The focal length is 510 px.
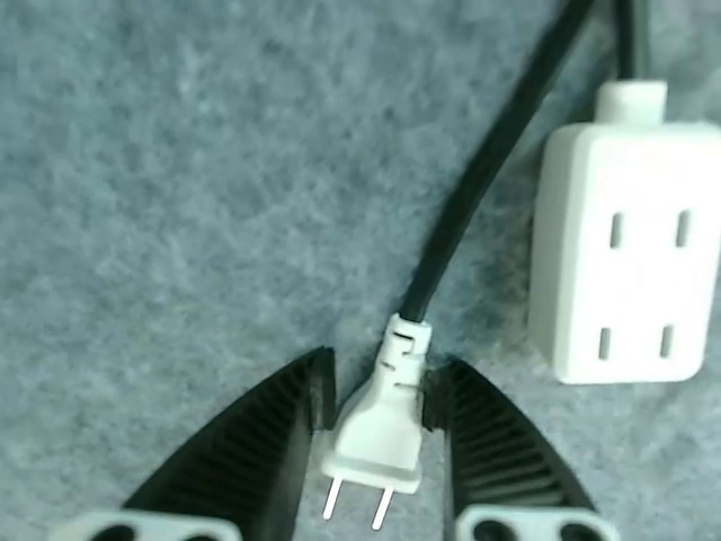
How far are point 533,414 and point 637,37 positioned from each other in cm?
8.0

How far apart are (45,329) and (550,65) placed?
11.3 centimetres

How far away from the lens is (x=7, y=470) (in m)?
0.12

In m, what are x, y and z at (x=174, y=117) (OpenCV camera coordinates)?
(-0.037, -0.028, 0.094)

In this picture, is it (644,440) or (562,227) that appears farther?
(644,440)

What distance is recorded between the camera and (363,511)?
12.6cm

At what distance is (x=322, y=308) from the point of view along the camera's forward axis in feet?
0.35

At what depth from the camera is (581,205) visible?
0.283 ft

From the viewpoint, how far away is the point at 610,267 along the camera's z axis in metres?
0.09

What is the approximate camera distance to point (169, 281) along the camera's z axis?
10.5 centimetres

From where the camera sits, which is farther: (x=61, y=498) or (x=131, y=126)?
(x=61, y=498)

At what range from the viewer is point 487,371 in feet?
0.37

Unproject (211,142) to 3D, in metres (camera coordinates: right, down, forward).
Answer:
(-0.030, -0.024, 0.096)

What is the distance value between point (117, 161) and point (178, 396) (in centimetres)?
5.2

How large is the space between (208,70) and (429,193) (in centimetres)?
4.6

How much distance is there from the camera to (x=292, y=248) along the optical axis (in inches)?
4.06

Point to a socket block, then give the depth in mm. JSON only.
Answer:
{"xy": [625, 249], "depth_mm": 87}
